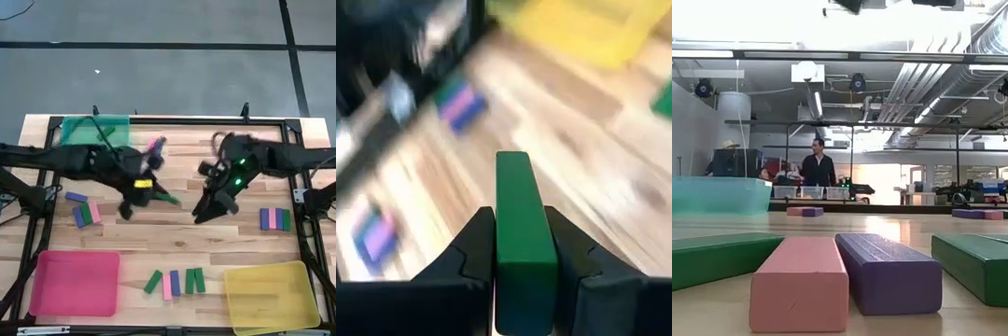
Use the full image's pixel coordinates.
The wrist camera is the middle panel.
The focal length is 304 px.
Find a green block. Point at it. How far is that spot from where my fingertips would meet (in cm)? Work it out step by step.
Where the fingertips would meet: pixel (514, 223), depth ≈ 11.0 cm
Green block: pixel (519, 232), depth ≈ 8.2 cm
Forward = object depth − fingertip depth = 8.2 − 11.0 = -2.8 cm
Right of the fingertips ≈ -0.1 cm
Down from the fingertips ≈ -0.2 cm
Total distance = √(forward² + right² + down²) = √((-2.8)² + (-0.1)² + (-0.2)²) = 2.8 cm
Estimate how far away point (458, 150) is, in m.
0.509
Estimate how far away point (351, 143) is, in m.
0.679
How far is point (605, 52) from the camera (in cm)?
40.5
